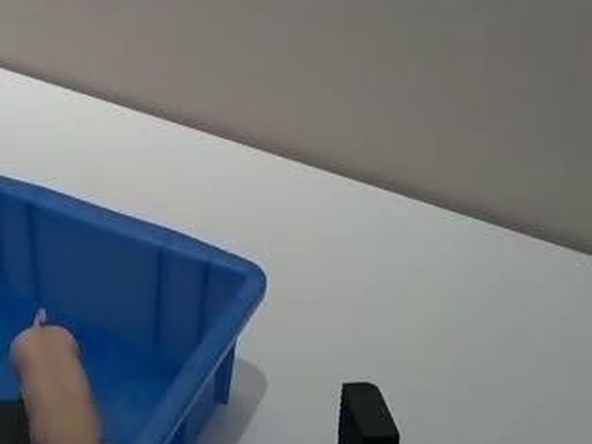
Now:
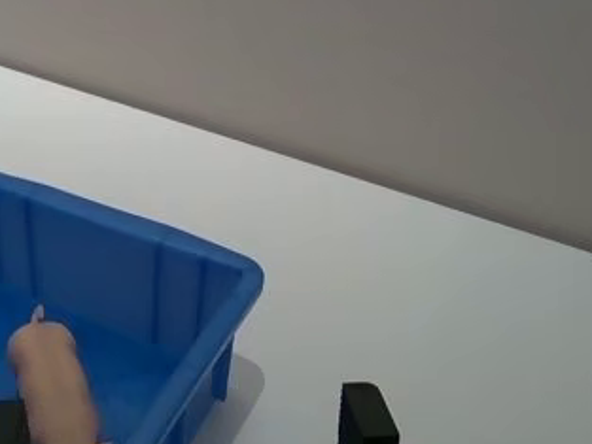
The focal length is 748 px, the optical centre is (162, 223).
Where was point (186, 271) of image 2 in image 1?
[188, 275]
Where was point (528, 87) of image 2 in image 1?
[529, 91]
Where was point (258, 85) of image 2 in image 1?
[259, 89]
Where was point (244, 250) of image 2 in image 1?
[247, 254]
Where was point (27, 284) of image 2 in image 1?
[29, 288]
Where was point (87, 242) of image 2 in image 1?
[90, 246]
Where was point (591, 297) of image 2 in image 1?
out of view
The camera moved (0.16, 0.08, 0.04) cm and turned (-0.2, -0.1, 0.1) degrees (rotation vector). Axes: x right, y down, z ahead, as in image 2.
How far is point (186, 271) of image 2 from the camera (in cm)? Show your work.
Match in image 1: (188, 275)
Lens distortion: small
With the camera's turn undone = (188, 275) rotated by (0.2, 0.1, -0.1) degrees = (189, 272)
Parallax in x = 189 − 186 = 3 px, too small to triangulate
Depth ≈ 34.5 cm
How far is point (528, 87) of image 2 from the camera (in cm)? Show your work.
Match in image 1: (529, 91)
Lens distortion: small
With the camera's turn undone = (529, 91) rotated by (0.2, 0.1, -0.1) degrees = (531, 88)
Parallax in x = 531 − 528 = 3 px, too small to triangulate
Depth ≈ 44.3 cm
